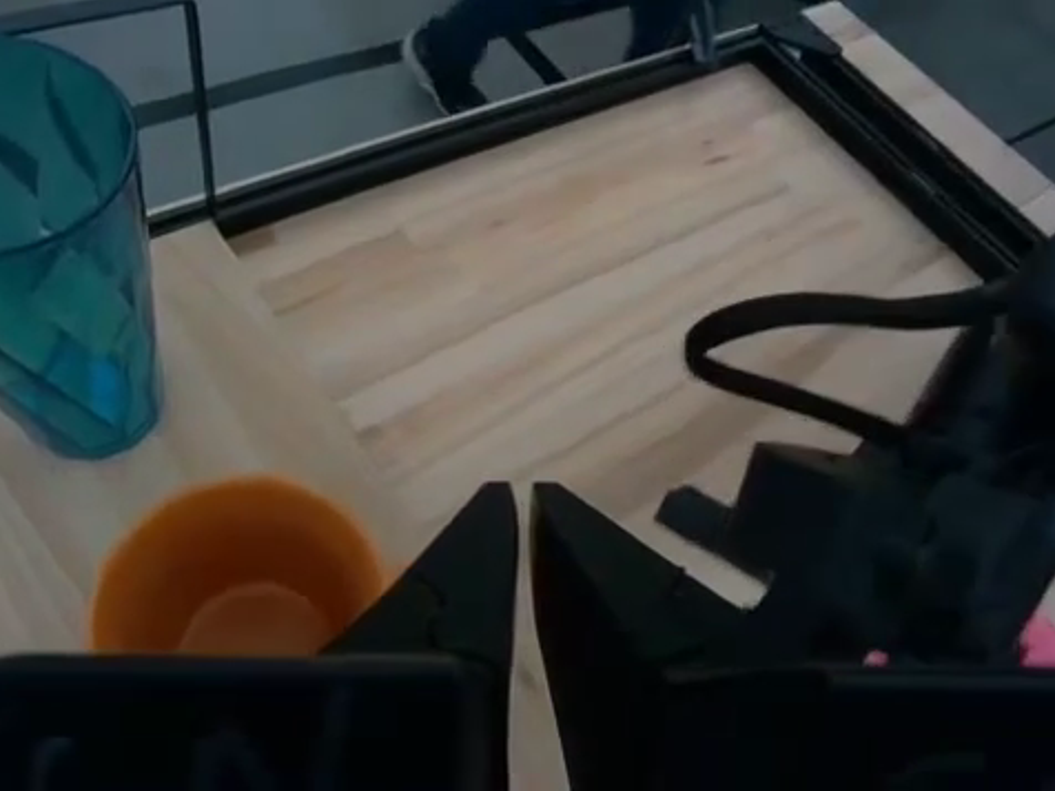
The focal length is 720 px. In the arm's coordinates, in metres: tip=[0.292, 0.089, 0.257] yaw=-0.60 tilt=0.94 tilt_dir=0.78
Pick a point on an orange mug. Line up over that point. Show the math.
Orange mug: at (224, 574)
Spot straight below the gripper: (337, 744)
Error right in the image ~ -0.058 m
Error up in the image ~ 0.054 m
Image right, in the arm's axes = (cos(yaw), sin(yaw)) = (cos(-0.60), sin(-0.60)) = (0.825, -0.565)
Image up, in the arm's axes = (-sin(yaw), cos(yaw)) = (0.565, 0.825)
Move = error right * image right + error up * image up = -0.058 * (0.825, -0.565) + 0.054 * (0.565, 0.825) = (-0.017, 0.077) m
Goal = tip + move = (0.292, 0.089) + (-0.017, 0.077) = (0.275, 0.166) m
Distance to move = sqrt((-0.017)**2 + 0.077**2) = 0.079 m
Lined up before moving (within 0.02 m)? 0.079 >= 0.02, so no
